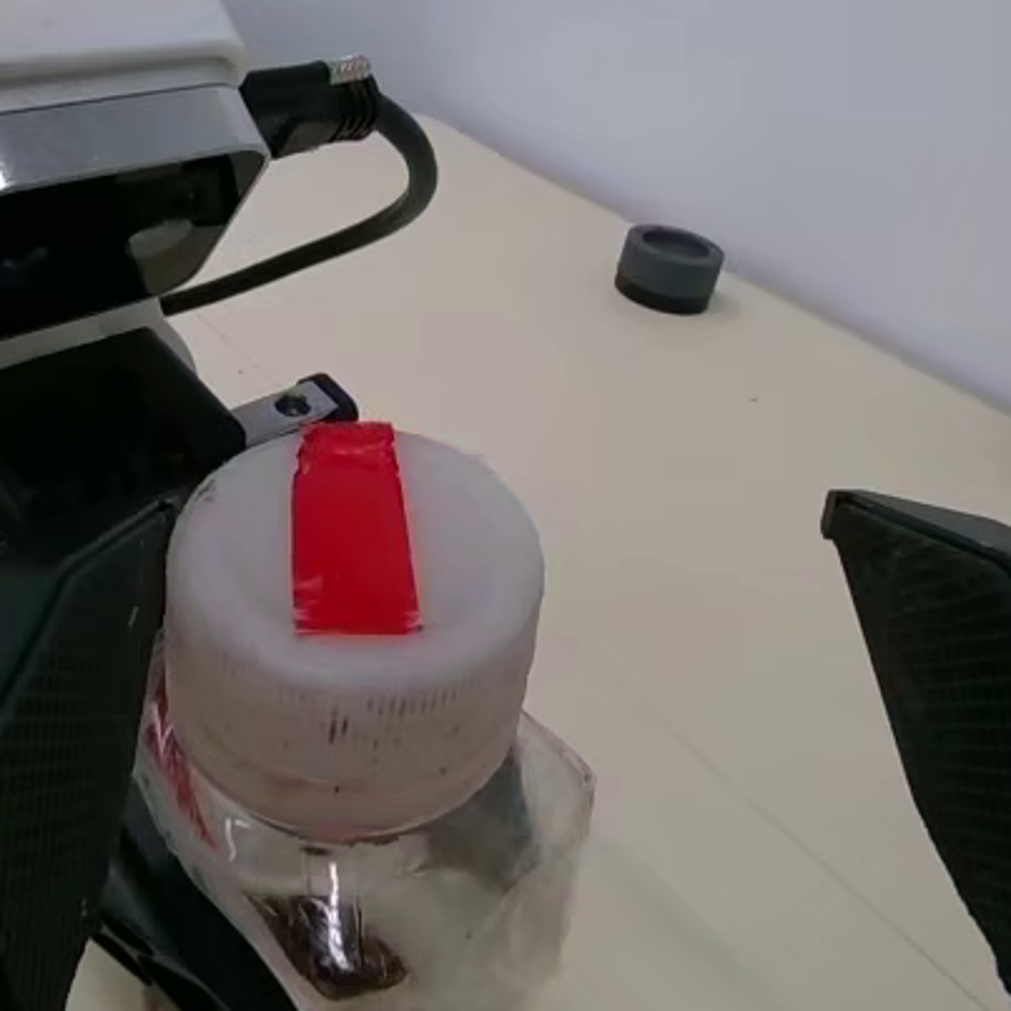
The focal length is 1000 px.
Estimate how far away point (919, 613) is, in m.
0.088
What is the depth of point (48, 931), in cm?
6.8
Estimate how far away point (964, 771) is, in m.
0.080
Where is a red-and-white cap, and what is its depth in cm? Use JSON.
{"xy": [349, 610], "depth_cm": 10.0}
